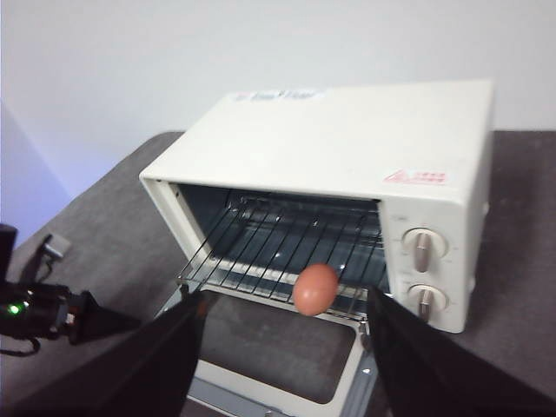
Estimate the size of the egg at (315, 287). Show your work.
Real size ~ 5.5 cm
Opposite edges: (315, 264), (315, 314)
Apparent size = 314 - 264 = 50 px
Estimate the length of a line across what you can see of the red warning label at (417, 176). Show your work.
Real size ~ 4.8 cm
Opposite edges: (388, 175), (447, 178)
Apparent size = sqrt((447 - 388)**2 + (178 - 175)**2) = 59 px
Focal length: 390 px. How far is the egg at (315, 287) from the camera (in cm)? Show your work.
Depth = focal length * real size / apparent size = 390 * 5.5 / 50 = 42.9 cm
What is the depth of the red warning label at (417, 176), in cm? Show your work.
Depth = focal length * real size / apparent size = 390 * 4.8 / 59 = 31.7 cm
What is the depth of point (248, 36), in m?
0.759
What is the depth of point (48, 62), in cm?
101.5
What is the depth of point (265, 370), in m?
0.455
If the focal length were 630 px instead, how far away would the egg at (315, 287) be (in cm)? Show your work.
Depth = focal length * real size / apparent size = 630 * 5.5 / 50 = 69.3 cm
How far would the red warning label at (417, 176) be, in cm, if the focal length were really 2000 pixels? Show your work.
Depth = focal length * real size / apparent size = 2000 * 4.8 / 59 = 162.7 cm
